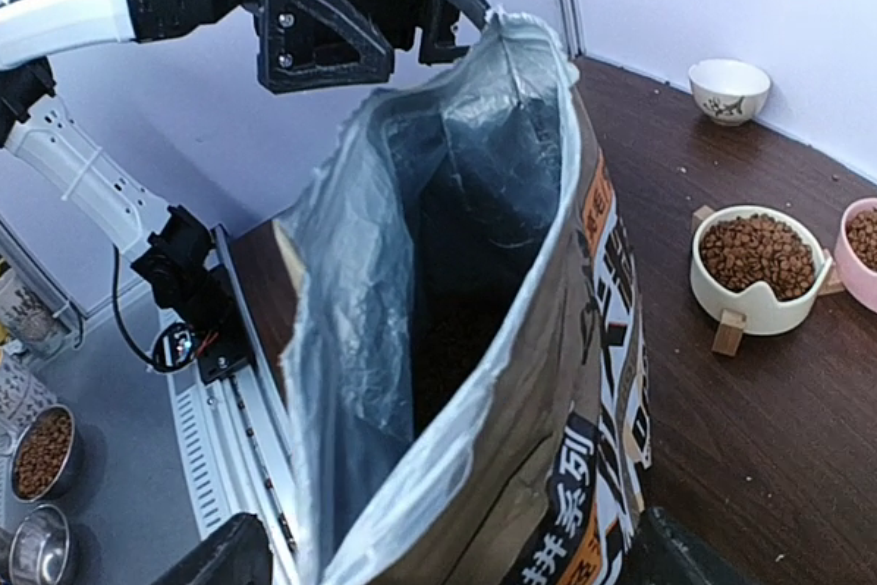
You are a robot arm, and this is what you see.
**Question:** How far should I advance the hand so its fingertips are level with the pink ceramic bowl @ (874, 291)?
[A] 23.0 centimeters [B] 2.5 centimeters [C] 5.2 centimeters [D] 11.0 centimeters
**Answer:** A

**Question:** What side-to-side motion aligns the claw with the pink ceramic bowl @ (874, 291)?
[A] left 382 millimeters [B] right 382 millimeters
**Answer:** B

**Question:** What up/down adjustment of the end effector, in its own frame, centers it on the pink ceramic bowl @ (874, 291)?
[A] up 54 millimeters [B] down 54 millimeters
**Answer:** B

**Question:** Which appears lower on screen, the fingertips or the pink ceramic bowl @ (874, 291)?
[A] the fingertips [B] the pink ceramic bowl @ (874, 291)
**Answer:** A

